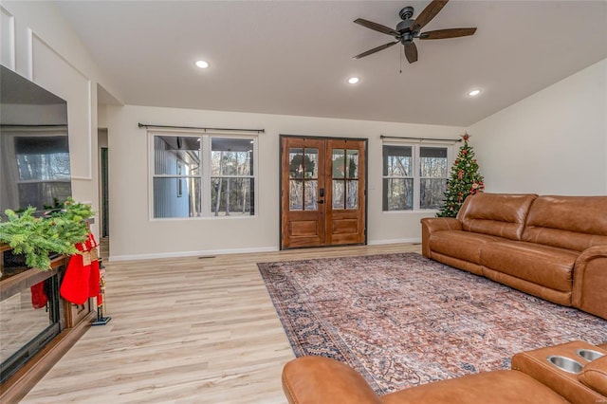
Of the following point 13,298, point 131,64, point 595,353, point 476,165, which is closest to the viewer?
point 595,353

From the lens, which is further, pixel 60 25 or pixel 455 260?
pixel 455 260

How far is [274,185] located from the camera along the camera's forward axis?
4.93 m

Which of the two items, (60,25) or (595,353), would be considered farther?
(60,25)

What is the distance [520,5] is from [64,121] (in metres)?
4.68

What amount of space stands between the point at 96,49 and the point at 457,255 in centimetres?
504

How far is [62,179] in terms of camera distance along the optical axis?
90.4 inches

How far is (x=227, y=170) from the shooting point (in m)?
4.84

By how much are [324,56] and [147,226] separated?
370 centimetres

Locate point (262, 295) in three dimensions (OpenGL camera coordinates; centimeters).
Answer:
(-44, -99, -290)

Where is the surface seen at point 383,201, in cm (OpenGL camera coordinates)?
(165, 1, -564)

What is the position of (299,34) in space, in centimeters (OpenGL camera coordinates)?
(-5, 190, -311)

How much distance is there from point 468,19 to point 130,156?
491cm

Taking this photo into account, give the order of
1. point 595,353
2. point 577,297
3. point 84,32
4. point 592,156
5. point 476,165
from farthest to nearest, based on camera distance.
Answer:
point 476,165
point 592,156
point 84,32
point 577,297
point 595,353

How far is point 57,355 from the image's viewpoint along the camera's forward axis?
5.97ft

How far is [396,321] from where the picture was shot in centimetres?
229

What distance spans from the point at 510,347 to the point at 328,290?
160cm

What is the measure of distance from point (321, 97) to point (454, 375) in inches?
155

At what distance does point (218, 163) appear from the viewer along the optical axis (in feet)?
15.7

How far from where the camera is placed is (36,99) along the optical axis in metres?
2.02

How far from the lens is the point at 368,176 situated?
5398 millimetres

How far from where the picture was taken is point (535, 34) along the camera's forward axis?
11.1ft

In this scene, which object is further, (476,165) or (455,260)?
(476,165)
